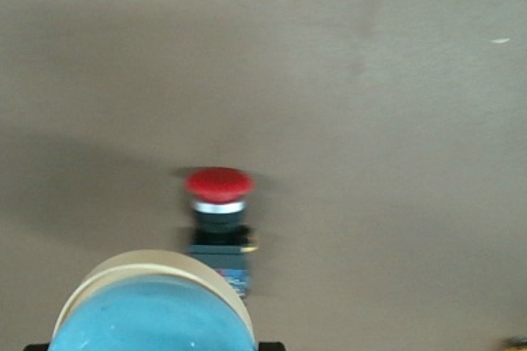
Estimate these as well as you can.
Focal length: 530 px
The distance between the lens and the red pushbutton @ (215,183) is 303 mm.
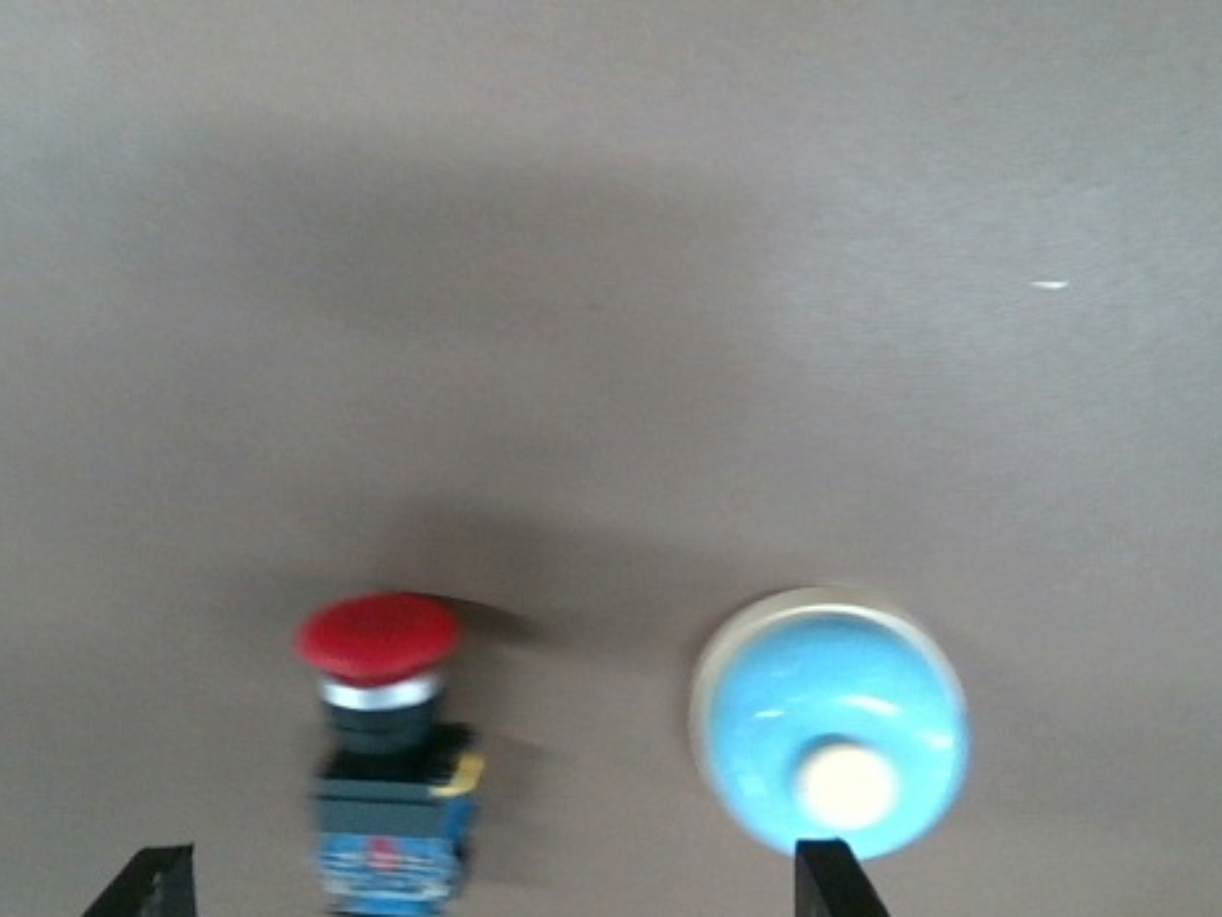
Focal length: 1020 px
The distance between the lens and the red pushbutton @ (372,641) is 245 mm.
